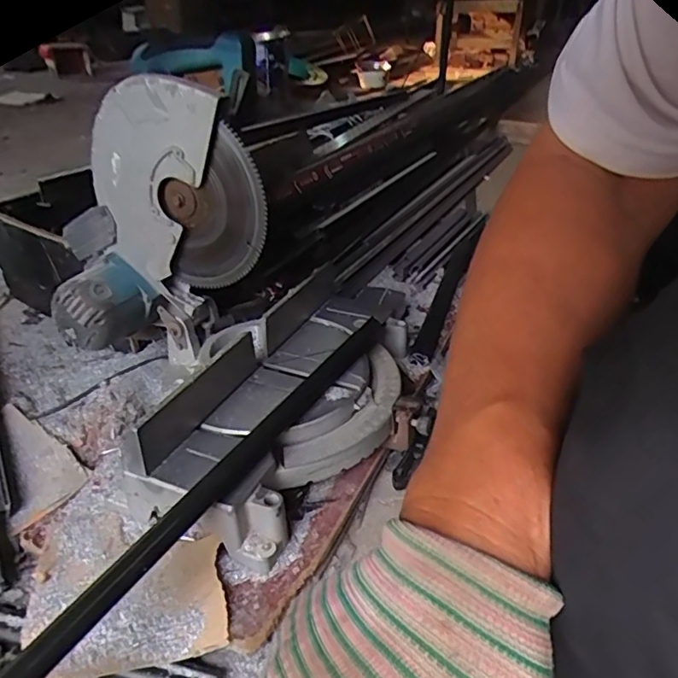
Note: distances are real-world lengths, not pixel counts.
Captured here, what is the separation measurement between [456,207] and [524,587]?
154.6 cm

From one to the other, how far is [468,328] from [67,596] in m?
0.513

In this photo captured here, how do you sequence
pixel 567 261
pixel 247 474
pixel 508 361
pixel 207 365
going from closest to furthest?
pixel 508 361
pixel 567 261
pixel 247 474
pixel 207 365

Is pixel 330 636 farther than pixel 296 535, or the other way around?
pixel 296 535

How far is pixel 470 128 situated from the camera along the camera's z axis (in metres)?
2.326

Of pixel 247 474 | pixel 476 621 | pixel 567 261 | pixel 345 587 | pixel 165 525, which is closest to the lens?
pixel 476 621

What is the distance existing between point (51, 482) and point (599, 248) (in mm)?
696

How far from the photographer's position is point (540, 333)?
24.2 cm

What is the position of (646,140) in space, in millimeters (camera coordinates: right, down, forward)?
(147, -95, 266)

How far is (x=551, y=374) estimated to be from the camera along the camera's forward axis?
235 mm

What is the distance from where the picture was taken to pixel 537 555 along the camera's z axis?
193mm

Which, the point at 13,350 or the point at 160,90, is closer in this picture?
the point at 160,90

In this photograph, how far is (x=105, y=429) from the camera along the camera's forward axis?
77.8 centimetres

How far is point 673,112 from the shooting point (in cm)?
25.9

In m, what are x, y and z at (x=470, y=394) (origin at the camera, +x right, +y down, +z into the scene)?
(0.056, 0.023, 0.237)

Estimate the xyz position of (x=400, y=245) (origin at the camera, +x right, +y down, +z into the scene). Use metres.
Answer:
(0.147, -0.224, 1.335)

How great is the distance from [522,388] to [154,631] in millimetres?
468

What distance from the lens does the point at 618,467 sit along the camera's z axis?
14.8 centimetres

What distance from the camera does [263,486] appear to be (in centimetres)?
60.4

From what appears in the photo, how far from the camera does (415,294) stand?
114.8 centimetres

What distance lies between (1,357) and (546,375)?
1006 millimetres

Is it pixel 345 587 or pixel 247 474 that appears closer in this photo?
pixel 345 587

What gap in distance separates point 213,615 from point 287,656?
0.393m
